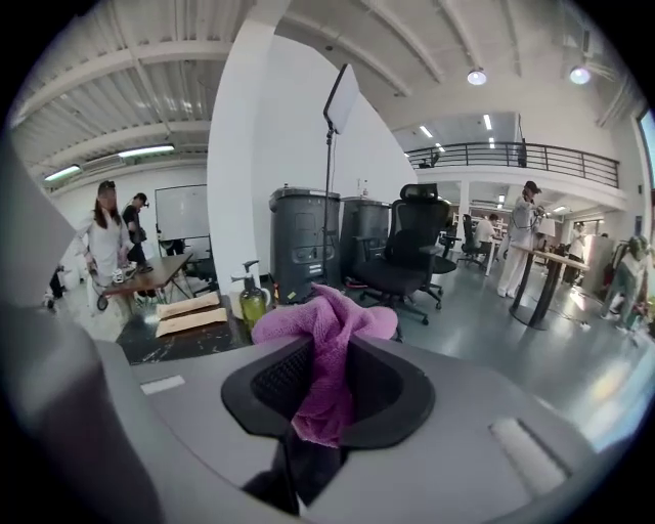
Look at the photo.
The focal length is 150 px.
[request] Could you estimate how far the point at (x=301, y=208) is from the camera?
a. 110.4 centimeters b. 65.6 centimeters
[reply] a.
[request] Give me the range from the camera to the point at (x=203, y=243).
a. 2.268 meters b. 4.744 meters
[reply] a.
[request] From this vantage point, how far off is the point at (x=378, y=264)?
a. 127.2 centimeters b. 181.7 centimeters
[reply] a.
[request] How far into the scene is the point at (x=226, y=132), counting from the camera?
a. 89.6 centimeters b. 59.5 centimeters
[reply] b.
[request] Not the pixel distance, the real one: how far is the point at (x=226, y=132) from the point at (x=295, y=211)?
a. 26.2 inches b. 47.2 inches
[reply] a.
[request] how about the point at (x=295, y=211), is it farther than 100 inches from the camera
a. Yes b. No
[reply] b.
